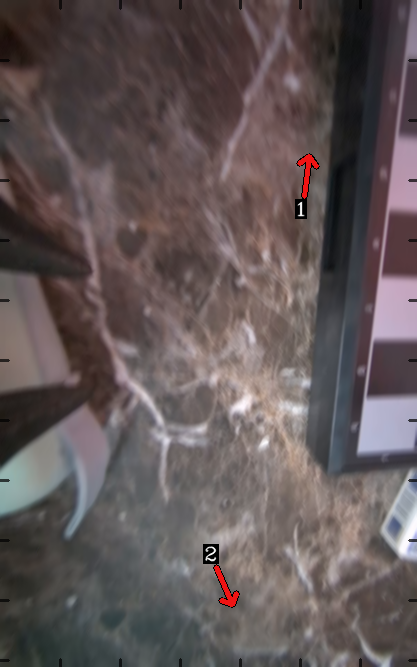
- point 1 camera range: 13.3 cm
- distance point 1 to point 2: 30.6 cm
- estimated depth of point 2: 17.1 cm
